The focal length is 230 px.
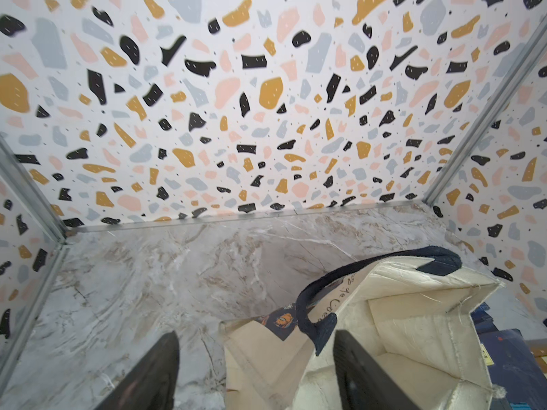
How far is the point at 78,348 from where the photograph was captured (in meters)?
0.406

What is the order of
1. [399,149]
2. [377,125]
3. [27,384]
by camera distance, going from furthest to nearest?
[399,149], [377,125], [27,384]

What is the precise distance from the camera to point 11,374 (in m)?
0.367

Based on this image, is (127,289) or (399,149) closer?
(127,289)

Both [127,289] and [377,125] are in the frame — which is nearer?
[127,289]

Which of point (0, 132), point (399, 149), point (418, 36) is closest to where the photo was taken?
point (0, 132)

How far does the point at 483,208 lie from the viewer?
29.05 inches

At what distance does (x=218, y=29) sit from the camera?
17.13 inches

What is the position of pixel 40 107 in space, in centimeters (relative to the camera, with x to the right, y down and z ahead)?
(-45.4, -17.8, 42.5)

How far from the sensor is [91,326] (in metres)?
0.434

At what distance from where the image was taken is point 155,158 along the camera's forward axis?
0.552 metres

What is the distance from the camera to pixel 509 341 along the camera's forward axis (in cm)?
45.1

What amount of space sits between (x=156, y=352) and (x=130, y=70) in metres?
0.515

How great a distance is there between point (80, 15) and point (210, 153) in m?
0.314

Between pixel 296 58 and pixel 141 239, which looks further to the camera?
pixel 141 239

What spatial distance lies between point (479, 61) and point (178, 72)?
2.335ft

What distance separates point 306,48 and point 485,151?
0.621m

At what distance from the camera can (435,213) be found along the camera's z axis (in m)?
0.885

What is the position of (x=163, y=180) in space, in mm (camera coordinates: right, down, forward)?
(-294, -59, 595)

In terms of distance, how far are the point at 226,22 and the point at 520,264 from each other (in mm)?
913

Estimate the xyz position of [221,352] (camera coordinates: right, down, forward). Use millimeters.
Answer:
(-104, 271, 435)

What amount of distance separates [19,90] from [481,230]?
1.182m

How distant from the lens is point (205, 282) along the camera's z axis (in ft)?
1.752
